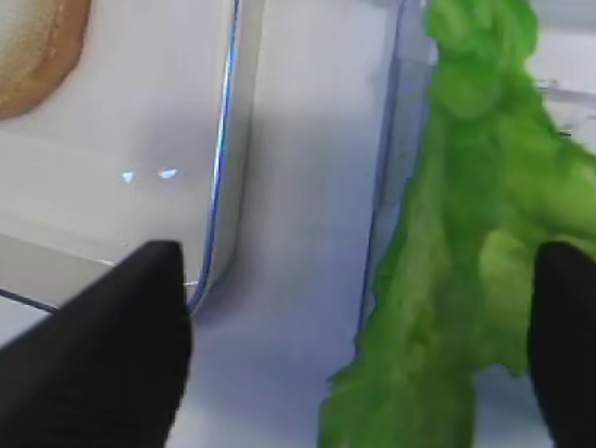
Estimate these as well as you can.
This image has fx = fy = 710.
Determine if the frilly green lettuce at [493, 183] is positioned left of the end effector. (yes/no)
No.
